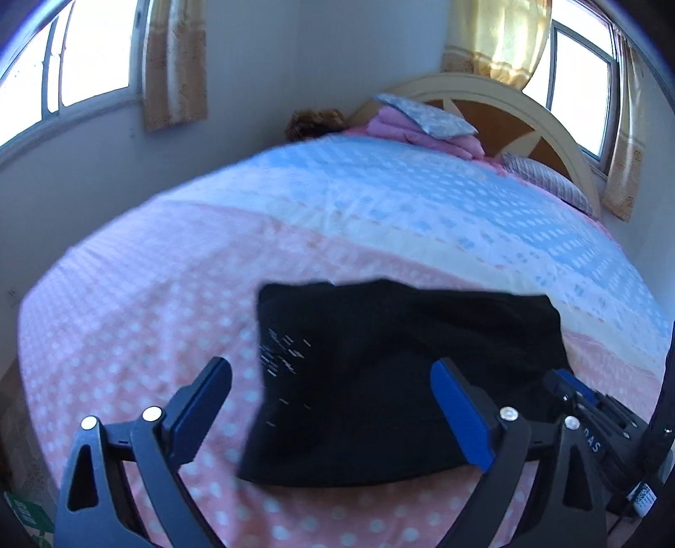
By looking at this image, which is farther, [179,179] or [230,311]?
[179,179]

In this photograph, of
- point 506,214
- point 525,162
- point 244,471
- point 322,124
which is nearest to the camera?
point 244,471

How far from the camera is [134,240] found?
29.7 cm

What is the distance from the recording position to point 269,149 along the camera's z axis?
1527 millimetres

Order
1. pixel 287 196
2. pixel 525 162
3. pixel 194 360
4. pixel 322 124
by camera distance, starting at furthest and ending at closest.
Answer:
1. pixel 322 124
2. pixel 525 162
3. pixel 287 196
4. pixel 194 360

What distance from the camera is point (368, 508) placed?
11.2 cm

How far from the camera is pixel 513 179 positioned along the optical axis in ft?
2.874

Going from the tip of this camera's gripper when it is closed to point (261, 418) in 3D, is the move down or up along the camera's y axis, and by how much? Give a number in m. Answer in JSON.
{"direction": "down", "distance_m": 0.036}

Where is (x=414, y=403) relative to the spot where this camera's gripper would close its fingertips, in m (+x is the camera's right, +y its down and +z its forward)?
(0.053, 0.037, 0.013)

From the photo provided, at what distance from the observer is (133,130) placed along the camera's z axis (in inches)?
29.87

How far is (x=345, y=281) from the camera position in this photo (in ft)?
0.879

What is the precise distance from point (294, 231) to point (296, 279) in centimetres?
10.1

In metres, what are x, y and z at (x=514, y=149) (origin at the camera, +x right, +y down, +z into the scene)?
(1.131, -0.853, 1.110)

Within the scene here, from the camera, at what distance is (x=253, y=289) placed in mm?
245

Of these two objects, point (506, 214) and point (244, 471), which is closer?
point (244, 471)

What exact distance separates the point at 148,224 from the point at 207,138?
113.4 centimetres

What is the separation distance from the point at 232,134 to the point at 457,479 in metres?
1.674

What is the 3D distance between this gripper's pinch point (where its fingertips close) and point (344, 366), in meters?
0.038

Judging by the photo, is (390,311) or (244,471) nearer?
(244,471)

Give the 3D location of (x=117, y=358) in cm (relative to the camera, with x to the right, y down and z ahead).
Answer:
(-18.5, 6.1, 16.3)

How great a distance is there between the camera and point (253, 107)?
1.287m

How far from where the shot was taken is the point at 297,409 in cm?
13.2

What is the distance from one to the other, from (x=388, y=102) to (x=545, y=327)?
128.2 cm

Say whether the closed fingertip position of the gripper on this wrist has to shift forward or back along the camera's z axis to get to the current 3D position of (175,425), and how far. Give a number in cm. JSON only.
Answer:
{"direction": "back", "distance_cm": 7.0}

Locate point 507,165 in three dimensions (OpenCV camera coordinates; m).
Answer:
(0.969, -0.667, 1.046)

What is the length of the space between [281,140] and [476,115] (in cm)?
132.4

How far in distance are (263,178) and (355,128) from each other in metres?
1.105
